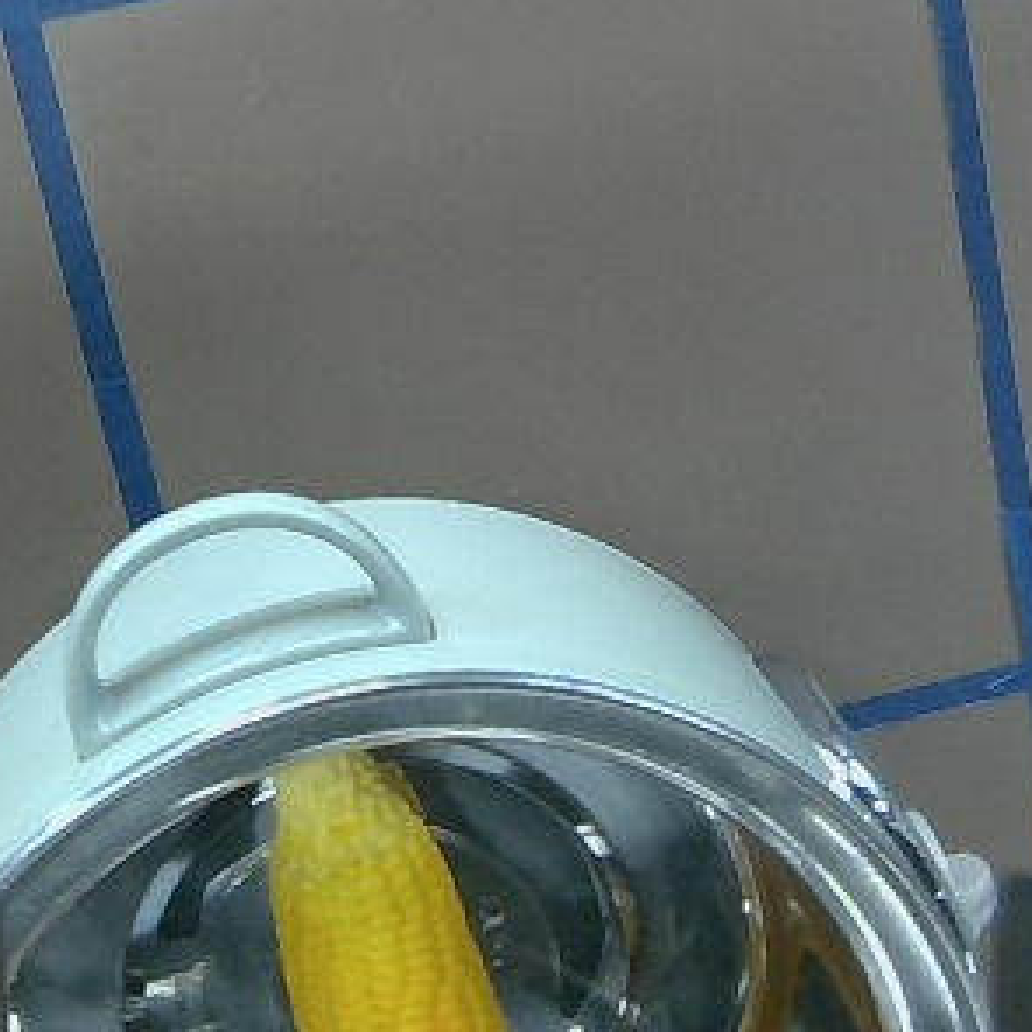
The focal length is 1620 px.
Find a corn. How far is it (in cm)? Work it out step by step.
Position in the image: (400, 1023)
Endpoints: (290, 999), (477, 951)
Size in pixels = sqrt((477 - 290)^2 + (999 - 951)^2) = 193 px
Real size ≈ 4.4 cm
Depth = focal length * real size / size in pixels = 1620 * 4.4 / 193 = 36.9 cm
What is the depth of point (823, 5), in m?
0.43
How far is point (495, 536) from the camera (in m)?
0.38
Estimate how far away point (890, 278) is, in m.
0.44
